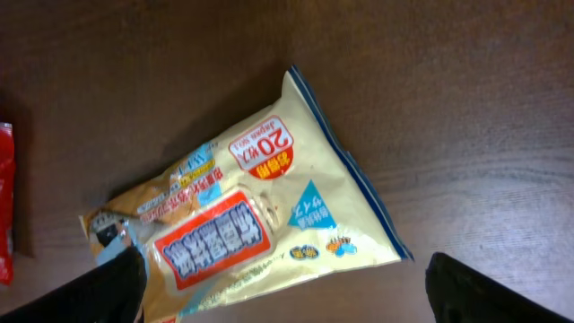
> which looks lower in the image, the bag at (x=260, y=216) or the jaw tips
the jaw tips
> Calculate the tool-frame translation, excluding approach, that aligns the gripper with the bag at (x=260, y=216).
left 1.6 centimetres and down 4.0 centimetres
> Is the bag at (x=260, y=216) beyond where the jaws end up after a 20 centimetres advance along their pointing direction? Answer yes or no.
no
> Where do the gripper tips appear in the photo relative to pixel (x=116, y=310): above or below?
above
